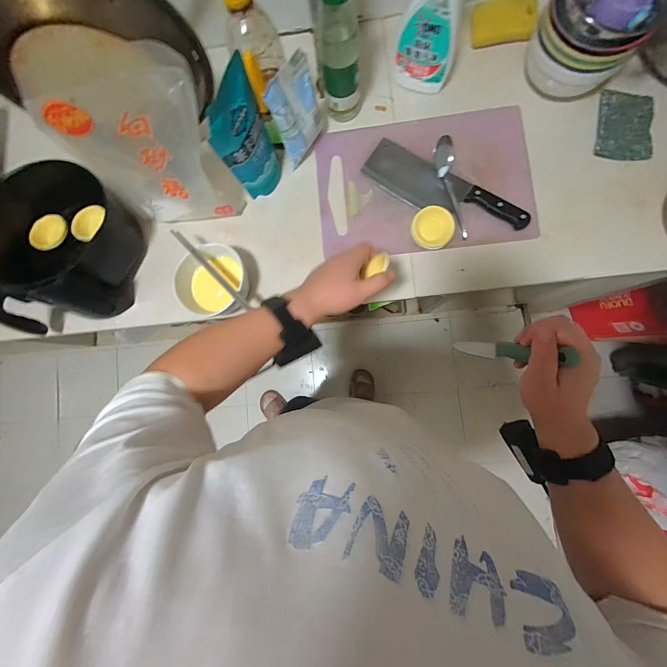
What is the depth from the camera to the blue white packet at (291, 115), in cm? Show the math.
Edge pixels: (298, 49), (293, 168)
Actual span across the line of sight ≈ 19.6 cm
Span in pixels = √((298 - 293)² + (168 - 49)²) = 119 px
Focal length ≈ 300 px
Distance from the camera = focal length · actual span / span in pixels = 300 · 19.6 / 119 = 49.4 cm
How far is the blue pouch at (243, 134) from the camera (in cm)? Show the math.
Edge pixels: (225, 68), (272, 192)
Actual span across the line of sight ≈ 20.9 cm
Span in pixels = √((272 - 225)² + (192 - 68)²) = 133 px
Distance from the camera = focal length · actual span / span in pixels = 300 · 20.9 / 133 = 47.1 cm
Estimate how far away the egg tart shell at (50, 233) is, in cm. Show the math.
Edge pixels: (28, 233), (68, 232)
Actual span across the line of sight ≈ 7.1 cm
Span in pixels = √((68 - 28)² + (233 - 232)²) = 40 px
Distance from the camera = focal length · actual span / span in pixels = 300 · 7.1 / 40 = 53.2 cm
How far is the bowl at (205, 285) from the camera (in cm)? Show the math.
Edge pixels: (209, 243), (210, 317)
Actual span across the line of sight ≈ 13.1 cm
Span in pixels = √((210 - 209)² + (317 - 243)²) = 74 px
Distance from the camera = focal length · actual span / span in pixels = 300 · 13.1 / 74 = 53.1 cm
